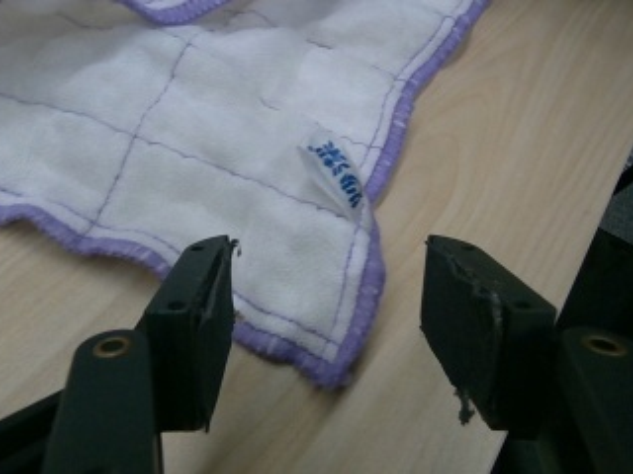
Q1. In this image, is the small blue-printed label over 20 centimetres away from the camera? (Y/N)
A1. N

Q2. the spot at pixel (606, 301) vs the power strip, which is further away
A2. no power strip in this image

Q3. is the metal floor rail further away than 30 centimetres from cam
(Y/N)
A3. not found

